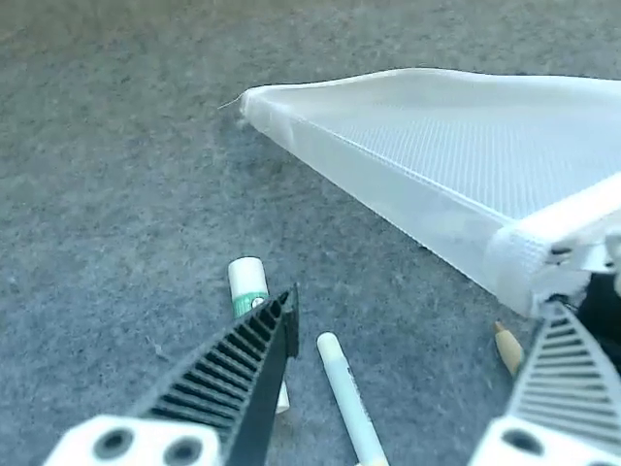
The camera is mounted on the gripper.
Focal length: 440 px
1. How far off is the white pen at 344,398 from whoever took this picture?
About 0.219 m
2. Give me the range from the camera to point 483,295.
About 0.243 m
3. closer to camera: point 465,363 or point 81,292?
Point 465,363
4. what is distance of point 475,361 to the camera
About 0.226 m
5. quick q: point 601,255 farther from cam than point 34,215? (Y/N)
N
